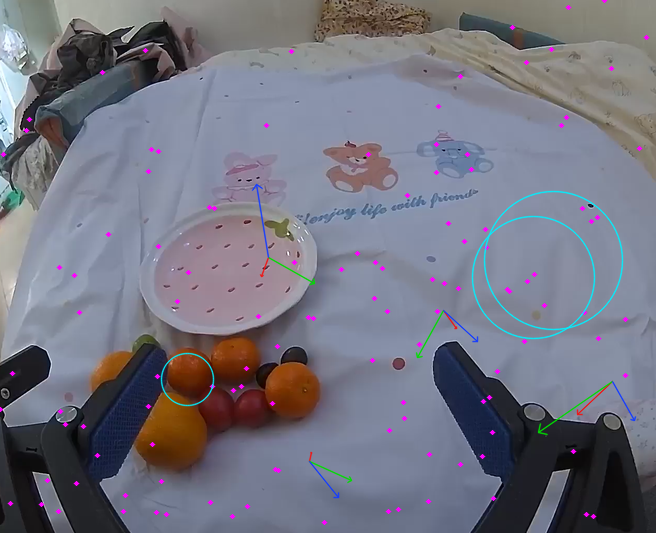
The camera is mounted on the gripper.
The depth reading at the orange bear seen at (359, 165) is 47.1 centimeters.
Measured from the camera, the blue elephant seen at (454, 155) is 47.5 centimeters away.
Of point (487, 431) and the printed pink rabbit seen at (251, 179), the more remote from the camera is the printed pink rabbit seen at (251, 179).
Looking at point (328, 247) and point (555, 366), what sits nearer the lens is point (555, 366).
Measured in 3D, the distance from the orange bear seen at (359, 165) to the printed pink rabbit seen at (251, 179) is 16.6 centimeters.
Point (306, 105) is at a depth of 63.0 centimeters.
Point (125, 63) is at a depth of 67.0 centimeters.
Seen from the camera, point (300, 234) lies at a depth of 37.2 centimeters.
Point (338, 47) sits 99.1 centimeters from the camera.
